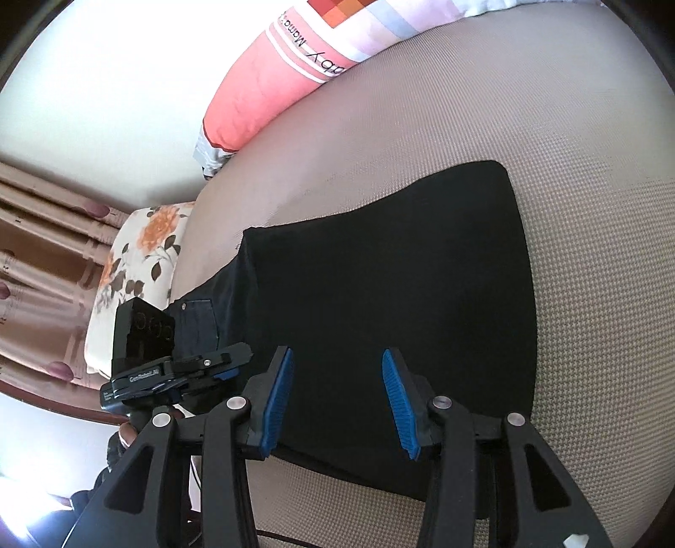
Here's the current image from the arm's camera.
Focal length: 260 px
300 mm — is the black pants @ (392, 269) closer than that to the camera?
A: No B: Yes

B: Yes

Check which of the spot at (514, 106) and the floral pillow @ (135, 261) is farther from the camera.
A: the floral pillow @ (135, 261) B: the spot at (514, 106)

A: the floral pillow @ (135, 261)

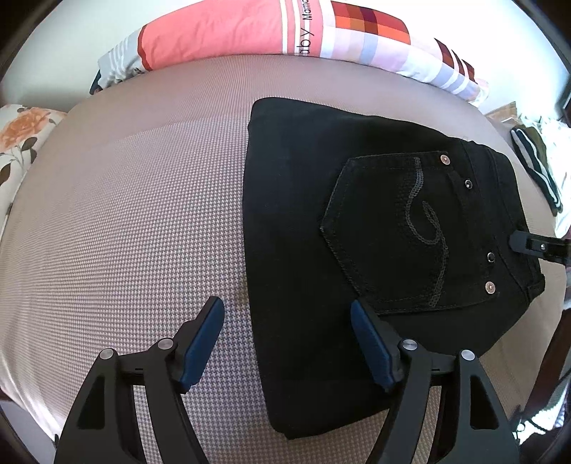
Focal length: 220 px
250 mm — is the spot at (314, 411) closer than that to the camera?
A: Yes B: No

A: Yes

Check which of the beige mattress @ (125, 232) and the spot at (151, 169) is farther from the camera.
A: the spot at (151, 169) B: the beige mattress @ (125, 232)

A: the spot at (151, 169)

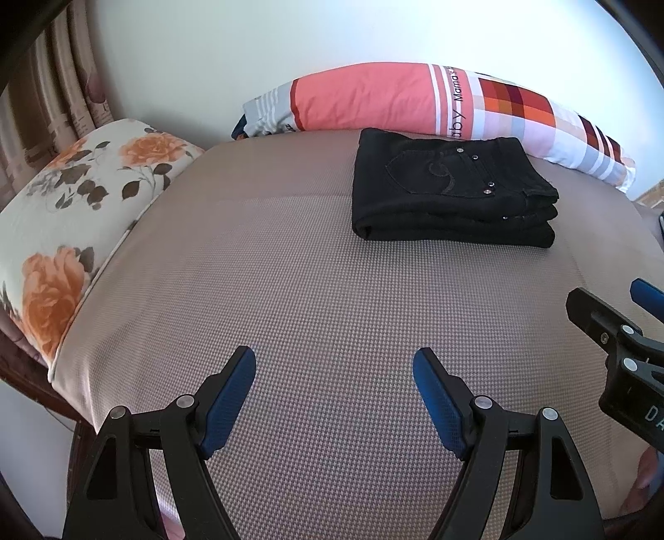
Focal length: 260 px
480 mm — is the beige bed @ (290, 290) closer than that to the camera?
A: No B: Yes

B: Yes

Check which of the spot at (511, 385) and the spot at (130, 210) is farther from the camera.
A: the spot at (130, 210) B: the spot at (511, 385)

A: the spot at (130, 210)

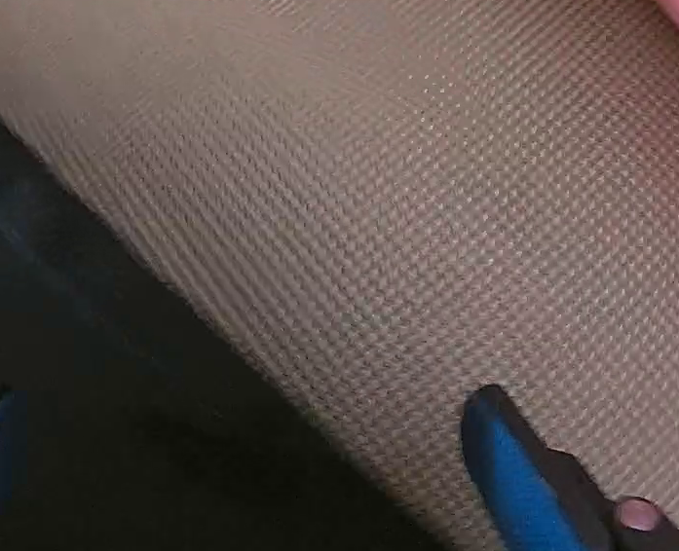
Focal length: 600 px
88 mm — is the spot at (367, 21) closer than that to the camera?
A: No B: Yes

A: No

